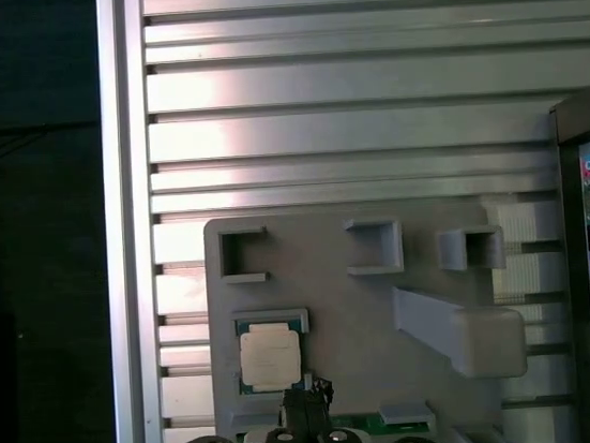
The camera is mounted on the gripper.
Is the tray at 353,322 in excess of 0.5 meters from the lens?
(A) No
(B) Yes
A

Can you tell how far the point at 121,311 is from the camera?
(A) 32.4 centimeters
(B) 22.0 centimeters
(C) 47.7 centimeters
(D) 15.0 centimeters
A

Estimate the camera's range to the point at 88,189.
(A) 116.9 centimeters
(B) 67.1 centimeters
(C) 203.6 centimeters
A

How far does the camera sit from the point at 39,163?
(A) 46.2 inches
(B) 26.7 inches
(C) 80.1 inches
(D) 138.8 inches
A

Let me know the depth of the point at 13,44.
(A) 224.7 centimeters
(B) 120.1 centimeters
B

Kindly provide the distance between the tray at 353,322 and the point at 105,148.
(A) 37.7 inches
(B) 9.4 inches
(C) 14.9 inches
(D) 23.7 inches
B

